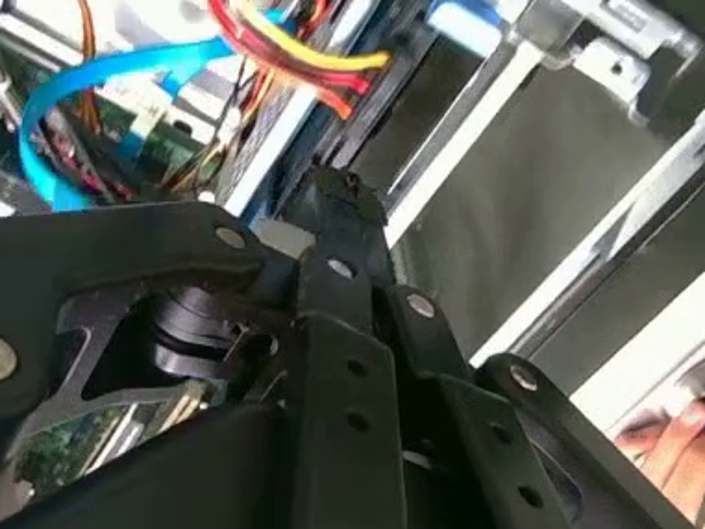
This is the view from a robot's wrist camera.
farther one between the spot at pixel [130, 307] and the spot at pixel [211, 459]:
the spot at pixel [130, 307]
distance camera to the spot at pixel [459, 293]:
29 cm
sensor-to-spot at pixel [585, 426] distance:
12 cm
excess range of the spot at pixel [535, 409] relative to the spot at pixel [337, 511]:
5 cm
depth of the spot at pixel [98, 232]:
9 cm
